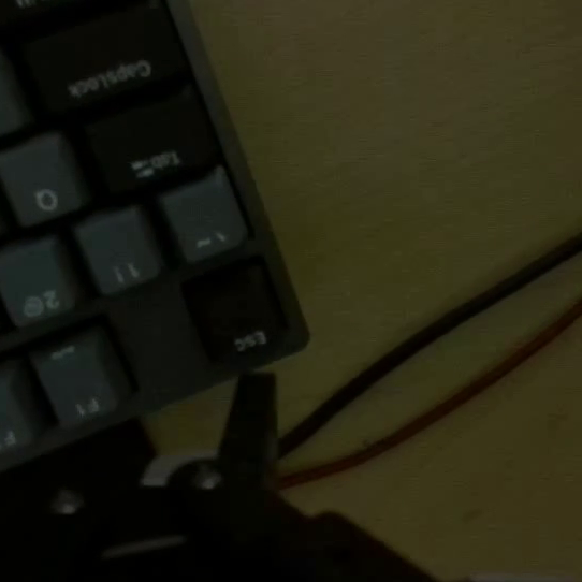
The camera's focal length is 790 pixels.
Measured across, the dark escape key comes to 2 cm.
